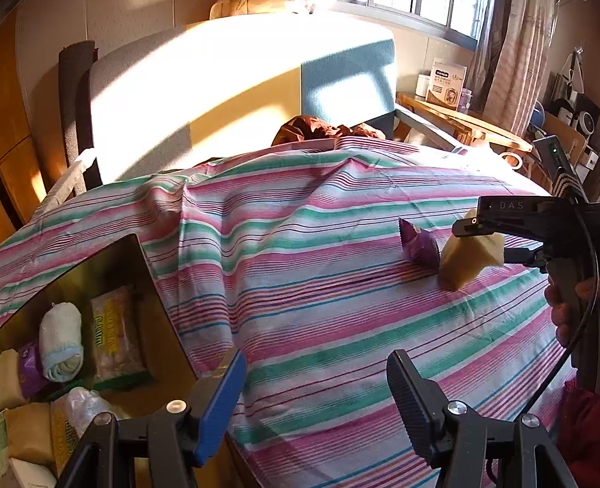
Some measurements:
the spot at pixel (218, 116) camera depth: 80.1 cm.
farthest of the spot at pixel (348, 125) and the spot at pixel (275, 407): The spot at pixel (348, 125).
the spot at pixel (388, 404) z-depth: 17.3 cm.
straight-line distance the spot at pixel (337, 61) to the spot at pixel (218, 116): 44.5 cm.
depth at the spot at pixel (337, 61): 78.2 cm.
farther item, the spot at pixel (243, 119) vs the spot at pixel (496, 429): The spot at pixel (243, 119).
